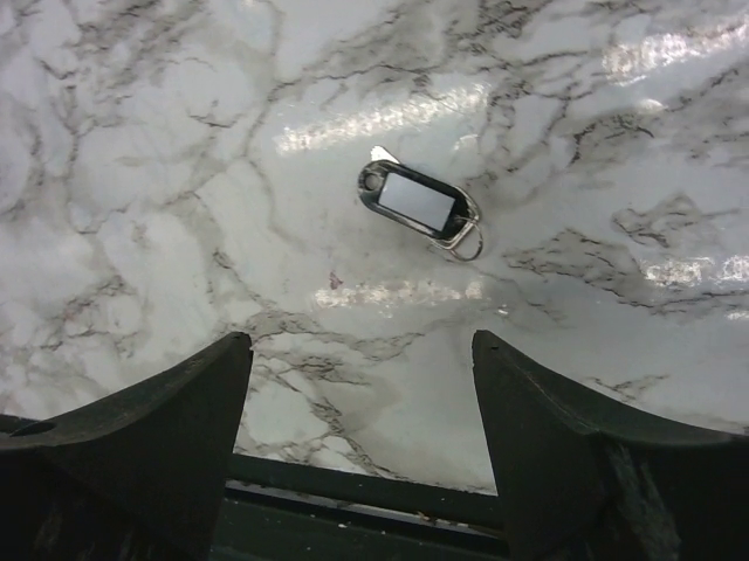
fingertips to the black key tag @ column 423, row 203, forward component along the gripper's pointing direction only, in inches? 2.5 in
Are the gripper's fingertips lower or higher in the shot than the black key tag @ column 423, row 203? lower
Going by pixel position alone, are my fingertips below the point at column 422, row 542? no
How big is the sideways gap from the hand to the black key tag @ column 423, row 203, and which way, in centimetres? right by 2.5 cm
